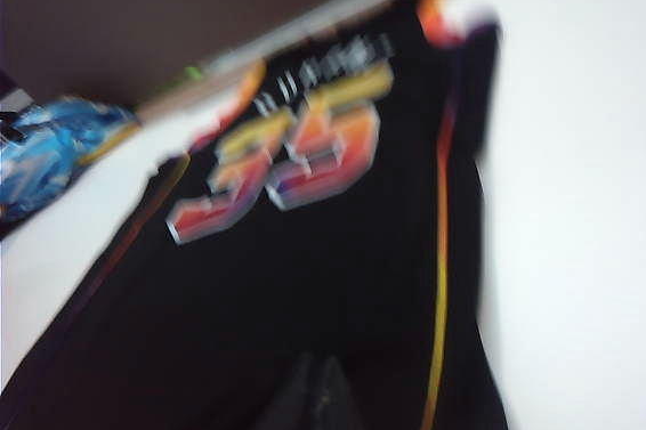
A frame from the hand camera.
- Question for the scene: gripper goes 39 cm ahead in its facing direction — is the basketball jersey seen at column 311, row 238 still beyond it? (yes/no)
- no
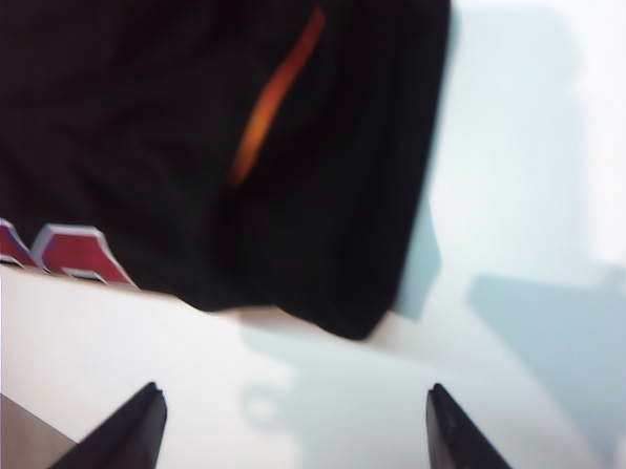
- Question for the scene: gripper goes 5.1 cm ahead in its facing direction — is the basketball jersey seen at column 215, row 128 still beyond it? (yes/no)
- yes
